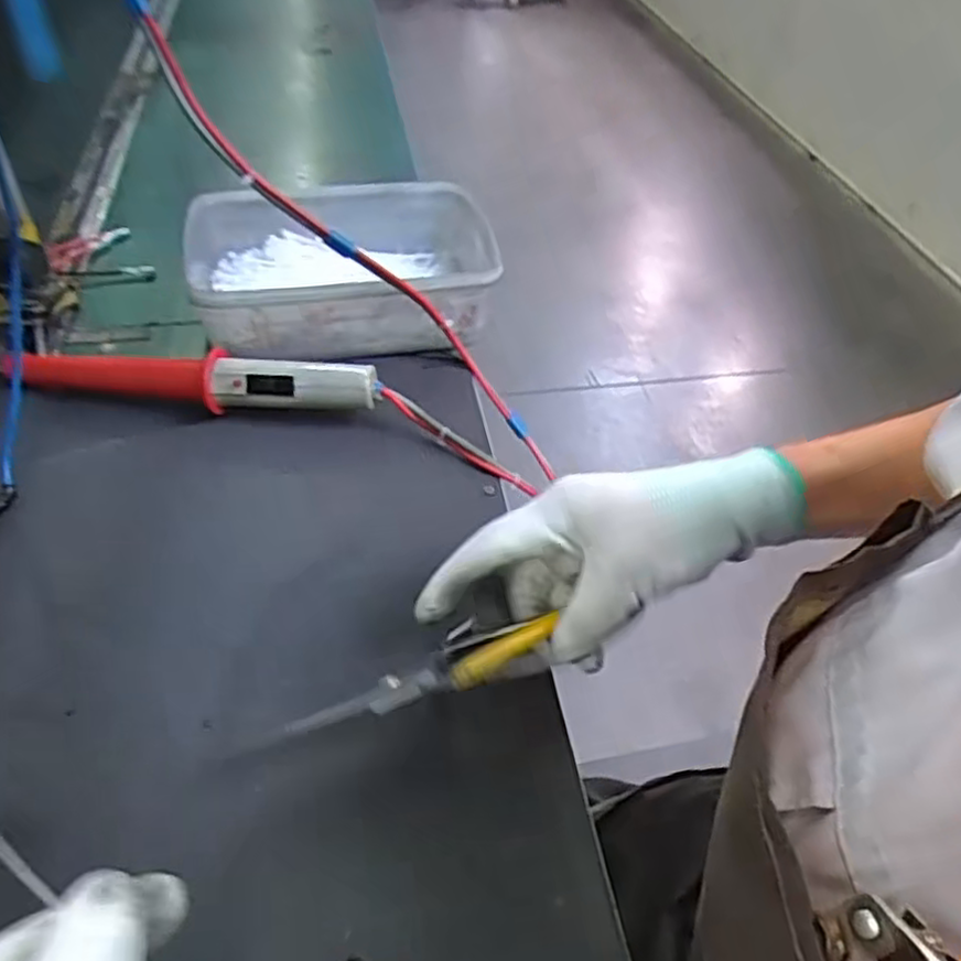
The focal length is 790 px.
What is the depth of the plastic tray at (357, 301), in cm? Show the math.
Edge pixels: (186, 281), (502, 265)
Physical size ≈ 24.3 cm
Size in pixels = sqrt((502 - 186)^2 + (281 - 265)^2) = 316 px
Depth = focal length * physical size / size in pixels = 790 * 24.3 / 316 = 60.8 cm
